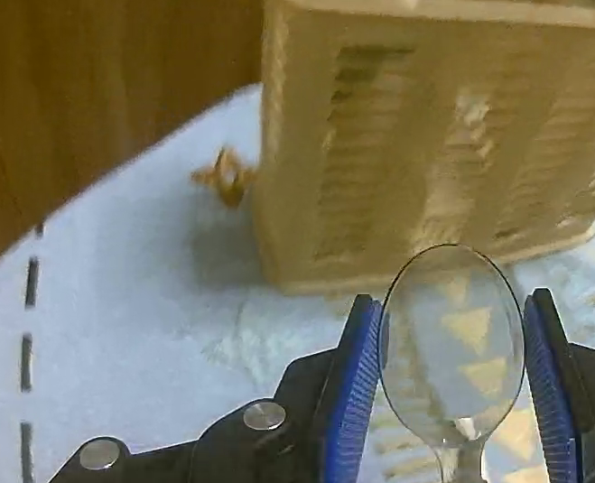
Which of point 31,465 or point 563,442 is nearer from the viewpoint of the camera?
point 563,442

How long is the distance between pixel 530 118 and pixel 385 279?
0.10m

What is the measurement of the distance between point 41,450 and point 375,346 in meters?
0.17

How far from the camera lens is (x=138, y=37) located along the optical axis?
1.197ft

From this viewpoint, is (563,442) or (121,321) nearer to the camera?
(563,442)

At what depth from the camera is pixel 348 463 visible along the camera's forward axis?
86mm

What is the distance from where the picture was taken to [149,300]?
250 mm

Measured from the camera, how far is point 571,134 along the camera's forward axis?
0.20 metres

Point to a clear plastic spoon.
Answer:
(450, 352)

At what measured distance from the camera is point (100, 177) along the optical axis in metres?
0.46

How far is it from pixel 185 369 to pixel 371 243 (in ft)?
0.32

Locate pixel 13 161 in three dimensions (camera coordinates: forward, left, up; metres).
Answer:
(0.427, 0.247, 0.058)

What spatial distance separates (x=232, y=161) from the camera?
12.09 inches

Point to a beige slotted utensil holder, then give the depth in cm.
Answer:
[456,109], 18.2 cm

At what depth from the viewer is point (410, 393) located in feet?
0.39

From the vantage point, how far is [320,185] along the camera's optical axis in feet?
0.68

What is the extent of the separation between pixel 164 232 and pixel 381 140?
0.13 meters

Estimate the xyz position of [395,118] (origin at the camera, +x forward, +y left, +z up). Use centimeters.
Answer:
(18.3, -3.3, 4.2)

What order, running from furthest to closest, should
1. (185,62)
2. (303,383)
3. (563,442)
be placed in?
(185,62) → (303,383) → (563,442)
